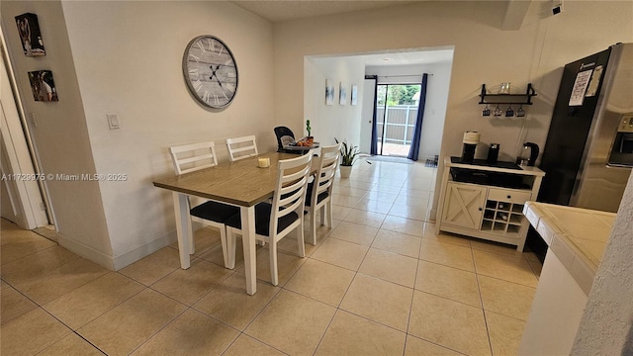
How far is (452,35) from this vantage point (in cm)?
269

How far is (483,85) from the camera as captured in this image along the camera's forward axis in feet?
8.68

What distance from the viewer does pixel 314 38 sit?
3381 mm

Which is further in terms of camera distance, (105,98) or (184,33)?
(184,33)

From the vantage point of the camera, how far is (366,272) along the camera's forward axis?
2.12 metres

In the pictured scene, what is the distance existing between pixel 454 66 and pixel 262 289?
2.82m

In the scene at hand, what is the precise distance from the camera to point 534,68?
97.0 inches

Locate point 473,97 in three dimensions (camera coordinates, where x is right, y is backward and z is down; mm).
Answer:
(1627, -2721, -837)

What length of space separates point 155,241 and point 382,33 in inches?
126

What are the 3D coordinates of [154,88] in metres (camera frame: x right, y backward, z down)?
(-1.36, -2.21, -0.76)

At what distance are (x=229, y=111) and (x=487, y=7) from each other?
2.82 meters

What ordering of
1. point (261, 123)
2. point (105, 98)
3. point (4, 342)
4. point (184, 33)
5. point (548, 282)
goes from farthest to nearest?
point (261, 123) → point (184, 33) → point (105, 98) → point (4, 342) → point (548, 282)

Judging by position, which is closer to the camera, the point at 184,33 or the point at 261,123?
the point at 184,33

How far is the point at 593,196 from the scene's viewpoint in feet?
6.33

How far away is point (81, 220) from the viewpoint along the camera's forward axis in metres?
2.17

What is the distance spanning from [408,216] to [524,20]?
2.21 m

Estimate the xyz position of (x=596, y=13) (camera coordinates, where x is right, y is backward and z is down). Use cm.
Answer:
(236, -221, -139)

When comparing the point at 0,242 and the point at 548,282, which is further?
the point at 0,242

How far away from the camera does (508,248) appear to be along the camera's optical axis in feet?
8.25

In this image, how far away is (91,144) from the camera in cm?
187

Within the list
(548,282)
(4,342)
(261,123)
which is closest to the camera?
(548,282)

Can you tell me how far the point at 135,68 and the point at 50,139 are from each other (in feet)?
2.89

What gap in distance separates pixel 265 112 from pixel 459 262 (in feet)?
9.58
